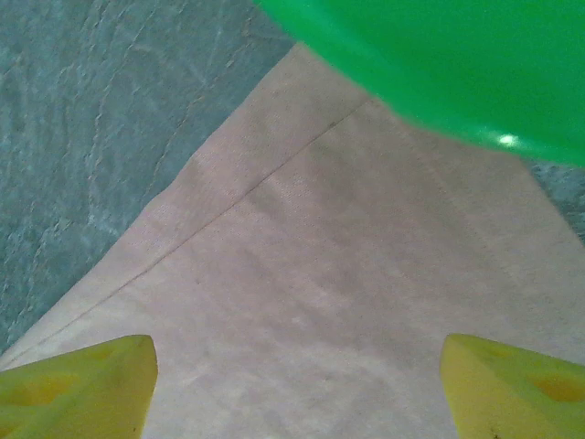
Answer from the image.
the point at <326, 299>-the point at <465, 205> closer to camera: The point at <465, 205>.
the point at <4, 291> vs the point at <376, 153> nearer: The point at <376, 153>.
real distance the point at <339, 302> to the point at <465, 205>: 7 cm.
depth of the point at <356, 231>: 15 cm.
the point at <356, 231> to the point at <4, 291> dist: 22 cm.
